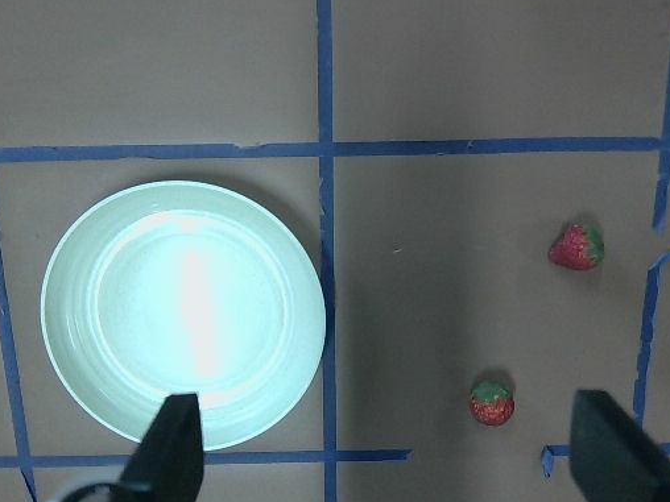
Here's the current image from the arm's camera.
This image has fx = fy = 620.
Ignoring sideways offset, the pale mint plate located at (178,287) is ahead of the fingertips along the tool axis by 279 millimetres.
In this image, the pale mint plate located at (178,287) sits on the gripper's left.
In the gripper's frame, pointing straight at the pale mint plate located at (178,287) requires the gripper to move down.
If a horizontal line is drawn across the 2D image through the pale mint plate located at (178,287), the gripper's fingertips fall below it.
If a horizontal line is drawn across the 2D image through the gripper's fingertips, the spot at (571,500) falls below it.
